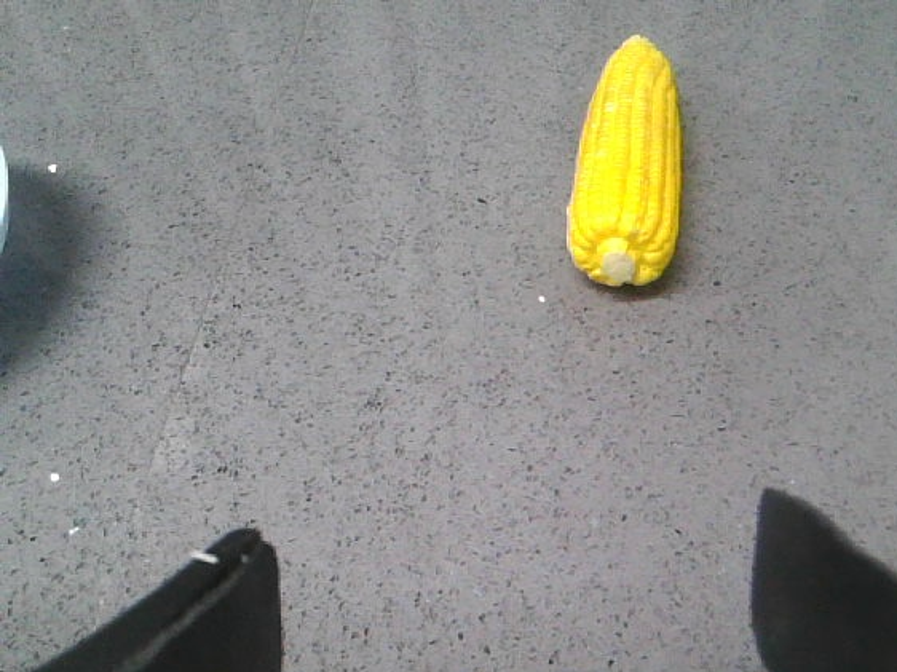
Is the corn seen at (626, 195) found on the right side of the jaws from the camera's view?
Yes
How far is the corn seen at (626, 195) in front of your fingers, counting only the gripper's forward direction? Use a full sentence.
The forward offset of the corn seen at (626, 195) from the gripper's fingertips along the approach axis is 0.25 metres.
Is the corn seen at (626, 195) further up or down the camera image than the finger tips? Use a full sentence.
The corn seen at (626, 195) is further up in the camera image.
